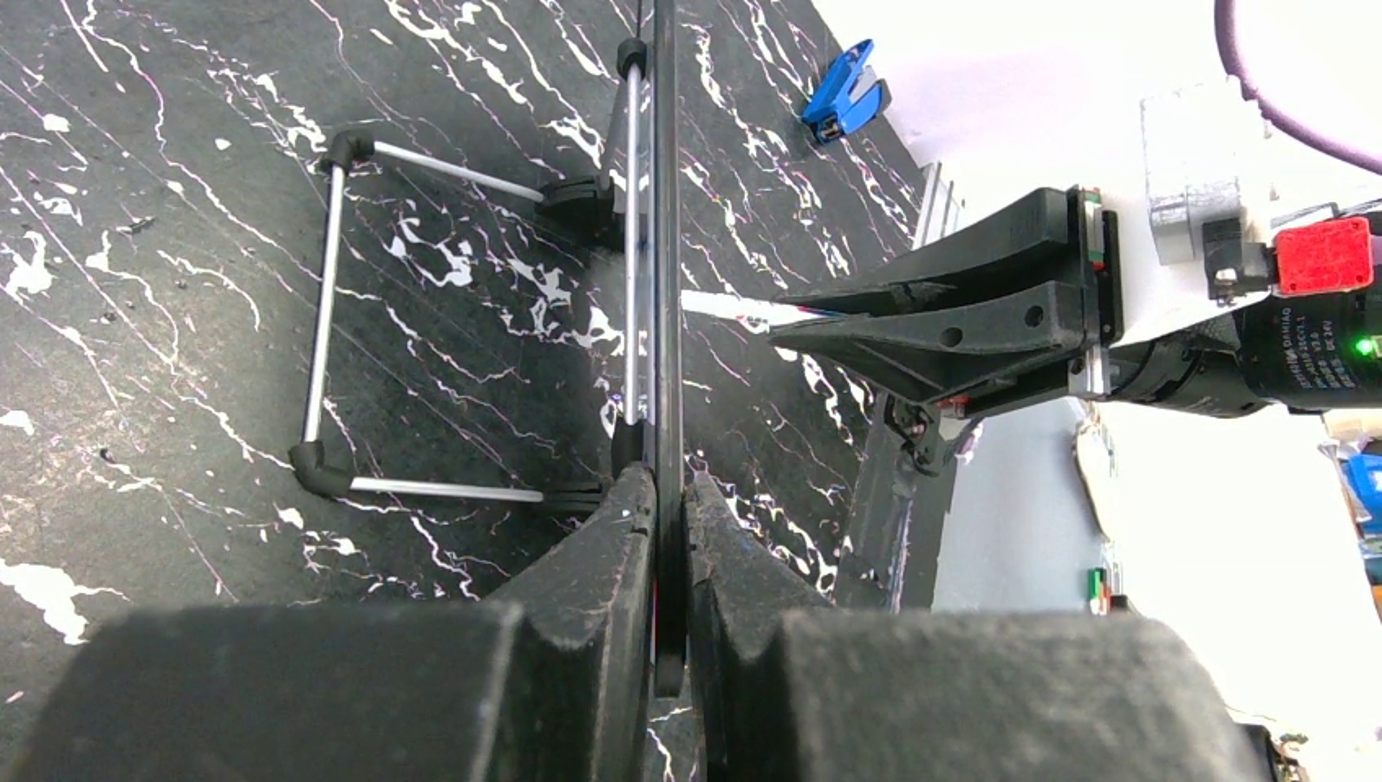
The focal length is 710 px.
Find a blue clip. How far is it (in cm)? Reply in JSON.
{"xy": [851, 98], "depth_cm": 63.5}
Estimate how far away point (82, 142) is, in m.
0.237
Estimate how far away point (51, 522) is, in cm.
20.9
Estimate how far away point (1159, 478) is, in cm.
89.3
